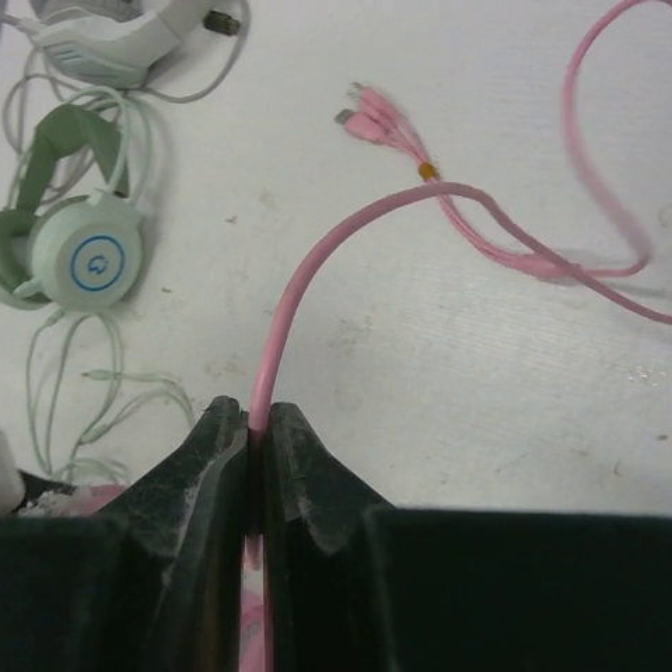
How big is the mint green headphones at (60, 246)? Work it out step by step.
Real size ≈ 19.4 cm
Edge pixels: (26, 308), (125, 134)
Apparent size = √((125 − 26)² + (308 − 134)²) = 200 px
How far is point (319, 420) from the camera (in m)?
0.454
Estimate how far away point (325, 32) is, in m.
0.484
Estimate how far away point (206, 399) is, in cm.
52.0
